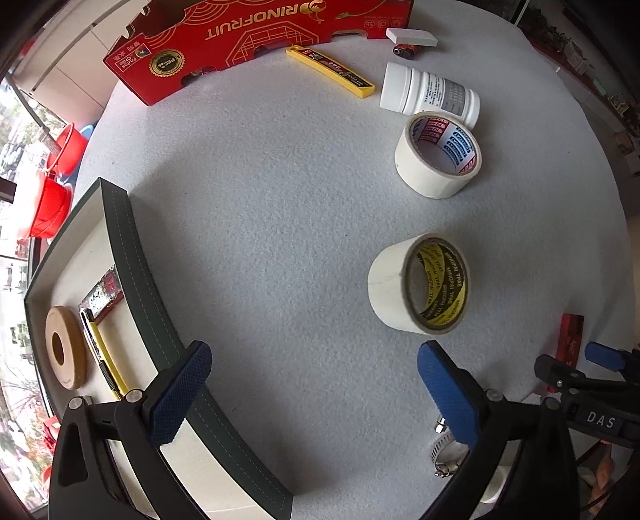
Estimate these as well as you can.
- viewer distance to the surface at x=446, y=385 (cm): 8
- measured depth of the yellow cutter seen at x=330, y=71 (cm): 13
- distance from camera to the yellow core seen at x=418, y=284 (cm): 12
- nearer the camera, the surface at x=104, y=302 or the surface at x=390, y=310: surface at x=390, y=310
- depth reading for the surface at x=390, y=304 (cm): 10
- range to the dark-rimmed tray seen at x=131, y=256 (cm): 12
